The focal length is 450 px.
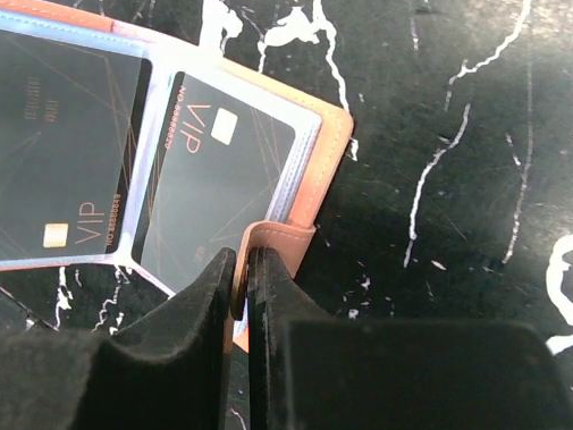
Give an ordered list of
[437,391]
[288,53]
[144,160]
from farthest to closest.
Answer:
[144,160]
[288,53]
[437,391]

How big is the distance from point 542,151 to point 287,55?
0.270ft

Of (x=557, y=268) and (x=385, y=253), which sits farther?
(x=385, y=253)

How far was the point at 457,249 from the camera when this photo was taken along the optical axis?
0.140 metres

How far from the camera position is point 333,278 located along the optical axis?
0.162m

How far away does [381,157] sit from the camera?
14.3 centimetres

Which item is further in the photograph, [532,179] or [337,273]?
[337,273]

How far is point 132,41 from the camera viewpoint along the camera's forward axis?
157mm

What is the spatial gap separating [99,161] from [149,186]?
0.022m

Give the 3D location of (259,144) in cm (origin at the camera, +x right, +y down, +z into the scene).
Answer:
(-0.9, -2.4, 15.4)

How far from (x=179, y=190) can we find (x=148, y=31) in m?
0.062

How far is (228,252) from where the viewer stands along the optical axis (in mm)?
141

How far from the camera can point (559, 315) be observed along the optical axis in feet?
0.434

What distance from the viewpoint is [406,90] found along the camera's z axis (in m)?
0.135

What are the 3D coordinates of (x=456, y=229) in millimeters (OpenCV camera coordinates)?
(52, 4, 139)

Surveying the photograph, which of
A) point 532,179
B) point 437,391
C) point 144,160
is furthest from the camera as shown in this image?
point 144,160

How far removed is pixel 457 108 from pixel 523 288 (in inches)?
2.24

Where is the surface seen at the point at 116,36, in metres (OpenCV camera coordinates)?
(-0.060, -0.063, 0.154)

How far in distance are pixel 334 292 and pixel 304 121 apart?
0.062 metres

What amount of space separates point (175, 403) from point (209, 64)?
0.132 metres

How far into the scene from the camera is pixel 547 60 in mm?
118

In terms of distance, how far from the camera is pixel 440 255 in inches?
5.63

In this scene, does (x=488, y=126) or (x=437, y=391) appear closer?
(x=437, y=391)
